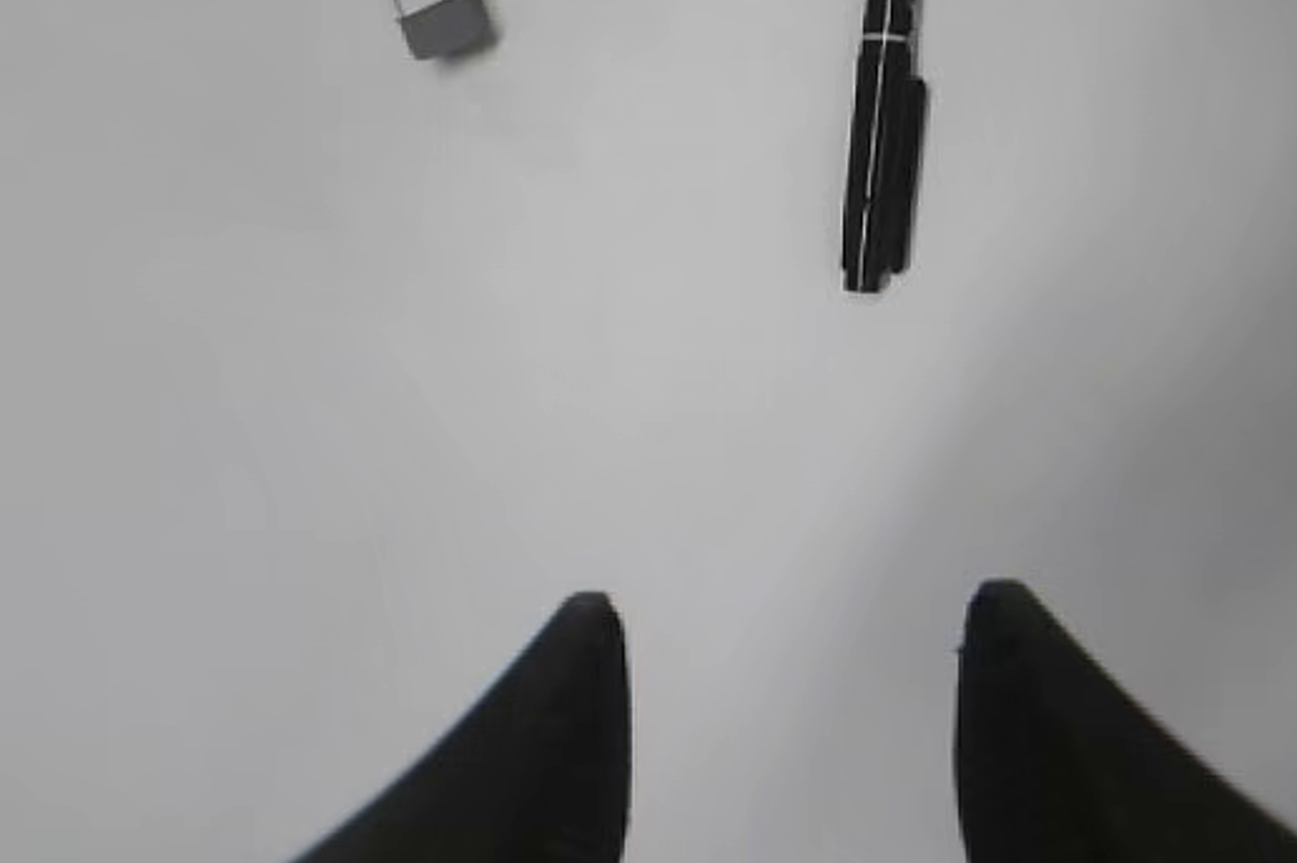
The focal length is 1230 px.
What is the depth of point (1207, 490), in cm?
24.9
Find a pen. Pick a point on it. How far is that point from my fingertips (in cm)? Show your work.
Where the fingertips would meet: pixel (796, 679), depth ~ 12.1 cm
Pen: pixel (884, 104), depth ~ 23.7 cm
Forward = object depth - fingertip depth = 23.7 - 12.1 = 11.6 cm
Right of the fingertips ~ 1.6 cm
Down from the fingertips ~ -8.6 cm
Distance = sqrt(forward**2 + right**2 + down**2) = sqrt(11.6**2 + 1.6**2 + (-8.6)**2) = 14.5 cm
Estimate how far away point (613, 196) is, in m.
0.251
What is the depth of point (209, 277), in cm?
26.4
